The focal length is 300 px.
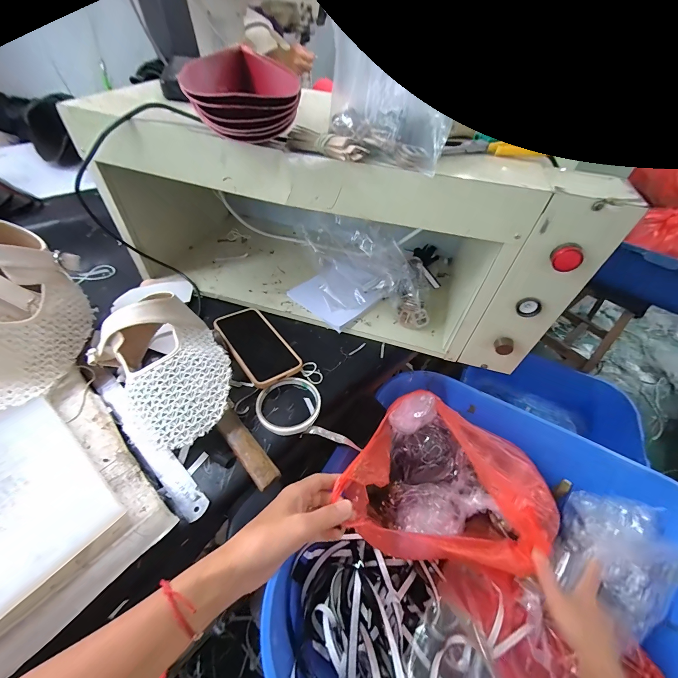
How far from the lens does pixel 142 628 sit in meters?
0.217

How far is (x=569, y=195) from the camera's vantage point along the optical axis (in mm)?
299

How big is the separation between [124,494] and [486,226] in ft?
1.577

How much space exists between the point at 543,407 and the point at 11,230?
1.641 meters

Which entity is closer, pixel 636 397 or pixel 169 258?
pixel 169 258

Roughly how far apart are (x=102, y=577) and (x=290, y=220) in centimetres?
47.2

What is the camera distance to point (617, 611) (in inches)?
15.92

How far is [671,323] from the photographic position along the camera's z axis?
5.625 ft

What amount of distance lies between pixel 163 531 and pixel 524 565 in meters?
0.473

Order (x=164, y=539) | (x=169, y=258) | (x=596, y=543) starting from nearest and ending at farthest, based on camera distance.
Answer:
(x=164, y=539) < (x=596, y=543) < (x=169, y=258)

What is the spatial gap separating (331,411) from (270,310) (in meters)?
0.210

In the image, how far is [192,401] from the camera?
14.02 inches

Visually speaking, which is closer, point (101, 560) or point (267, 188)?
point (101, 560)

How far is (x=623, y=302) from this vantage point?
1005mm

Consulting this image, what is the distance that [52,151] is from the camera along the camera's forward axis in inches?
26.27

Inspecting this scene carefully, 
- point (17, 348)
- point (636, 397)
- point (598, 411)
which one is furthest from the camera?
point (636, 397)

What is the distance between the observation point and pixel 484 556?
1.318 feet

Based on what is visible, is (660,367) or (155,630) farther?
(660,367)

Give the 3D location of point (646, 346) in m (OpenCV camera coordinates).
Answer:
(1.616, 0.037, 1.601)

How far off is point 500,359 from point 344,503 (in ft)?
1.080

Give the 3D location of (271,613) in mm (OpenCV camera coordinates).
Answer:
(-78, 317, 351)

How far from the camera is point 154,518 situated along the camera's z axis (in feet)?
0.999

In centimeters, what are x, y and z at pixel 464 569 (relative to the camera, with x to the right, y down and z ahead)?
(19.1, 35.2, 46.4)
